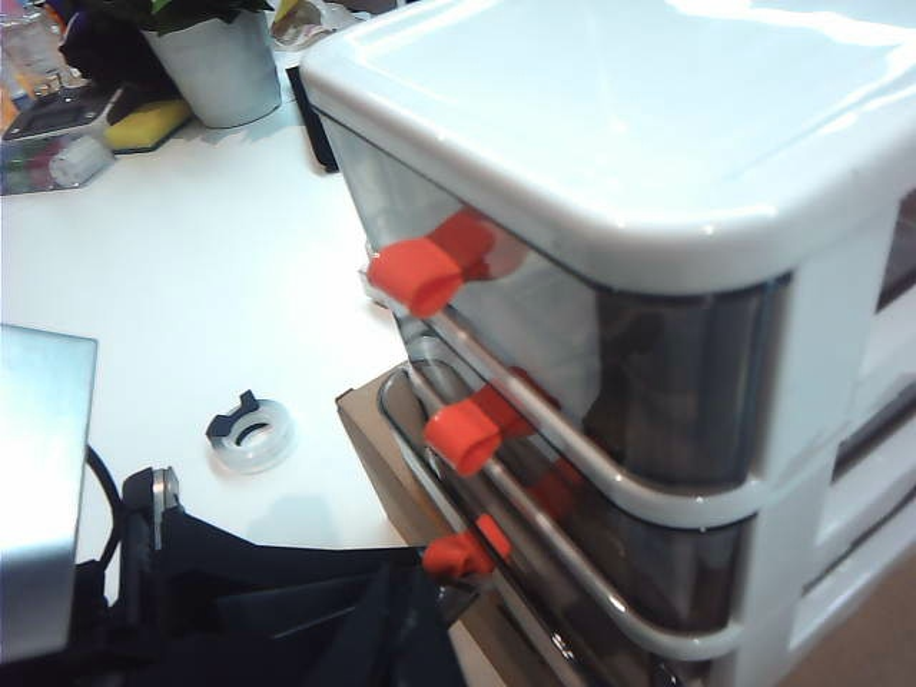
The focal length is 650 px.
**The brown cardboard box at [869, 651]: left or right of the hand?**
right

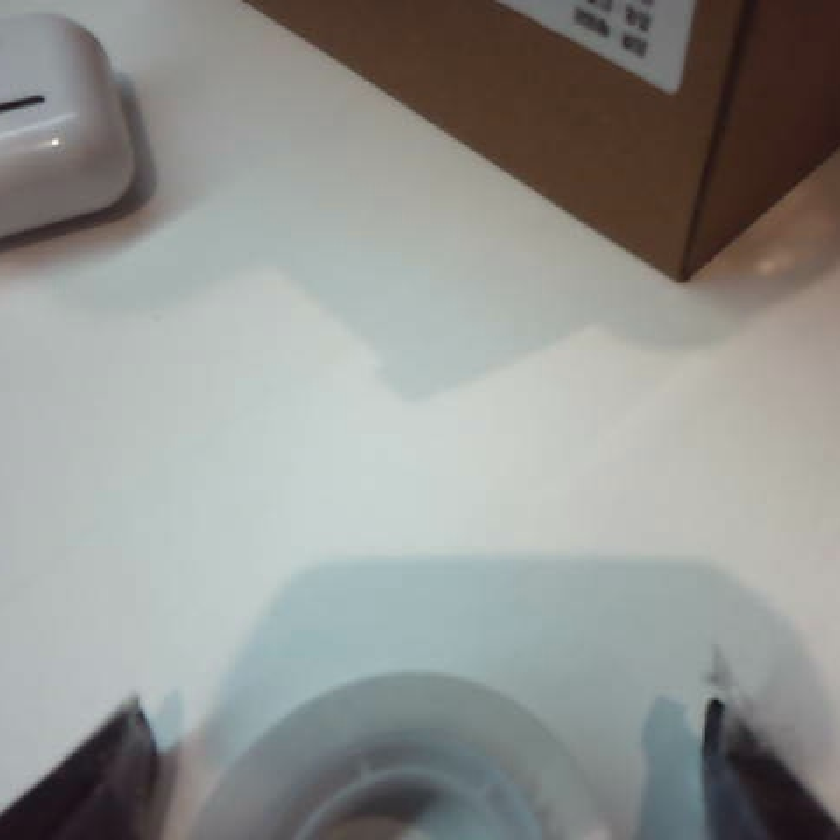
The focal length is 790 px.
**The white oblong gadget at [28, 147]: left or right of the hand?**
left

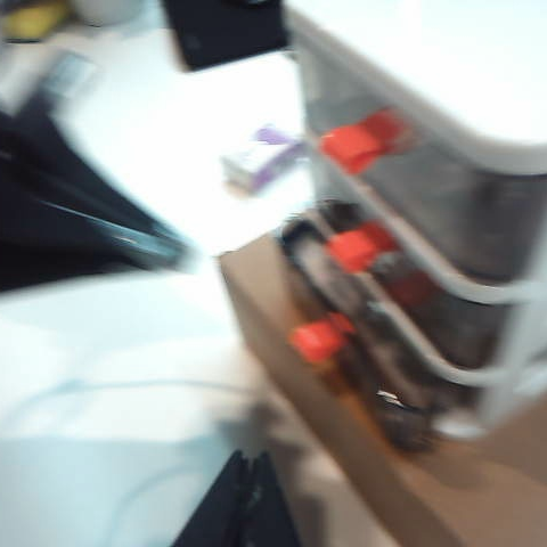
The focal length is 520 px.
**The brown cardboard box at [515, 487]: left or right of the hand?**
right

